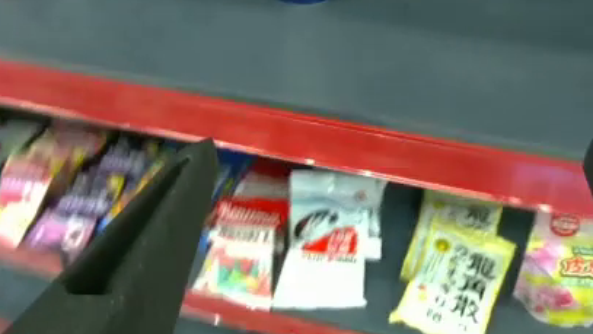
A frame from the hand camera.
[INFO] sensor-to-point at (474, 9) distance: 46.6 cm
[INFO] the point at (303, 188) distance from viewpoint: 79.7 cm
[INFO] distance the point at (468, 244) to the point at (566, 325): 18.1 cm
[INFO] sensor-to-point at (566, 325) distance: 65.4 cm
[INFO] deeper object, the point at (576, 85) vs the point at (468, 244): The point at (468, 244)
[INFO] more distant: the point at (480, 223) or the point at (568, 250): The point at (480, 223)
[INFO] distance the point at (480, 223) to the point at (474, 9): 40.7 cm
